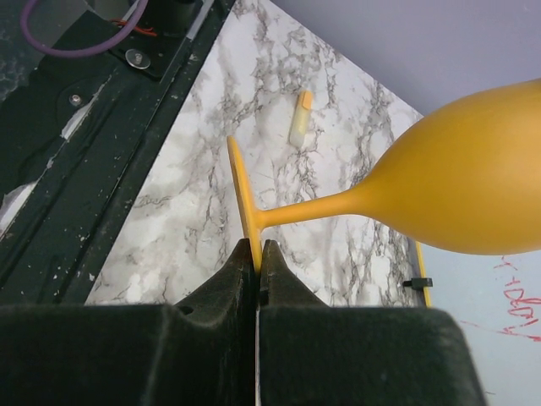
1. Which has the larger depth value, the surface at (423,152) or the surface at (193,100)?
The surface at (193,100)
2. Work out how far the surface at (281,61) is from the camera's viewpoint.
About 58.3 cm
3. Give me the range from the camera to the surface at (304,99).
About 54.8 cm
